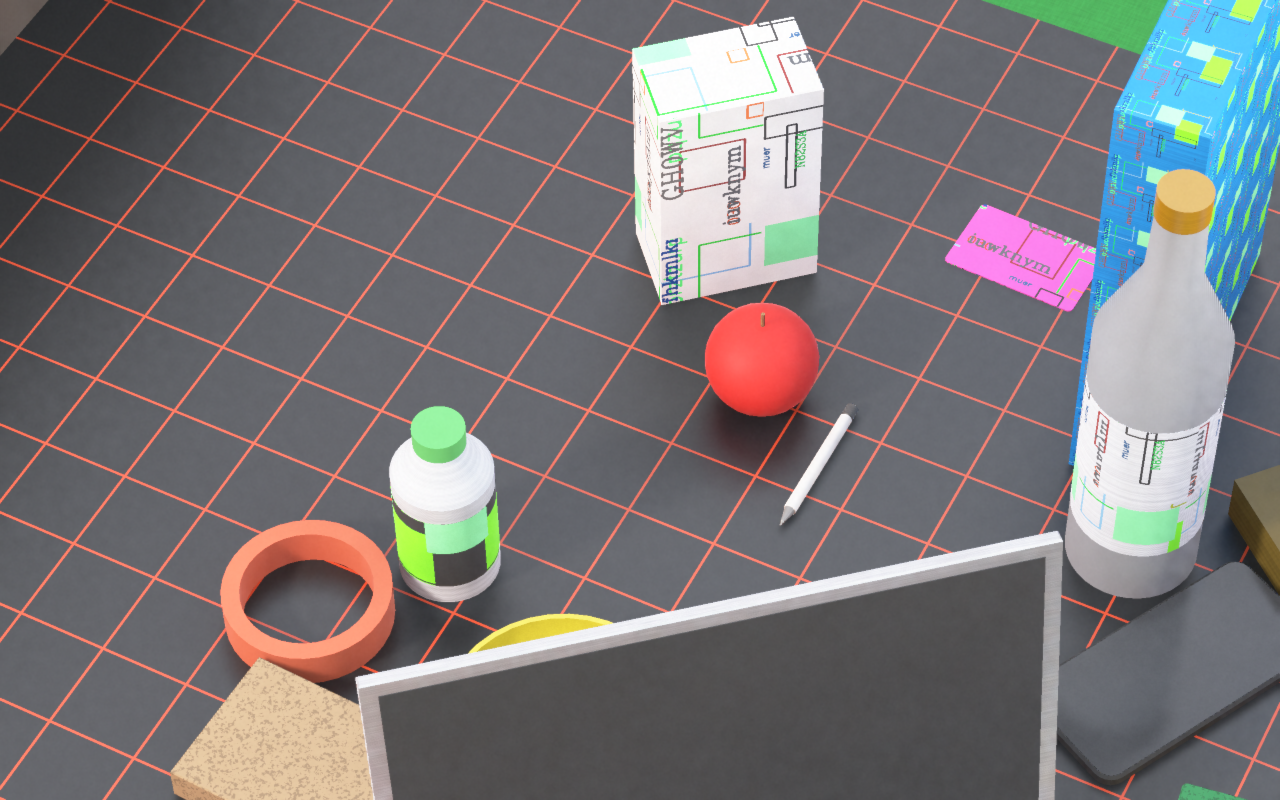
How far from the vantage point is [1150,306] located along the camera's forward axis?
188.7 centimetres

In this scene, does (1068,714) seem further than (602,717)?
Yes

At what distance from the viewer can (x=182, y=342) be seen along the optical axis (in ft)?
7.149

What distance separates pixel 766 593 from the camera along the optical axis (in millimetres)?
1777

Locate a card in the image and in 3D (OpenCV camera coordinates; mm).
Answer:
[1024,257], at (236, -87, 2212)

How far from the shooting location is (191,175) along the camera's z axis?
226.5cm

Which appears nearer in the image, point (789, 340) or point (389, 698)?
point (389, 698)

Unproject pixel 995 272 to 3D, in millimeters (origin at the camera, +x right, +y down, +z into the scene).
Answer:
(217, -78, 2205)

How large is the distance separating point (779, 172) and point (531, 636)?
32.5 centimetres

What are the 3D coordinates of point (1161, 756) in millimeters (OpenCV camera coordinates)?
(286, 196, 1980)

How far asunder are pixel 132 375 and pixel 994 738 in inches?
23.53

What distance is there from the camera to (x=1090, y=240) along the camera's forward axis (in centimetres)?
222.2

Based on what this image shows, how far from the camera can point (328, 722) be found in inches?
77.81

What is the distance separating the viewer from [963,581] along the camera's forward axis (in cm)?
179.5

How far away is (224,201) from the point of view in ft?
7.386

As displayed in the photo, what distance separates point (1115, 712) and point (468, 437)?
388 mm

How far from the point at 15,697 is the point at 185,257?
1.096 ft

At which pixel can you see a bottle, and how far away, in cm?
(1152, 407), 191.8 cm

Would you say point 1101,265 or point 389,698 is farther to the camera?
point 1101,265
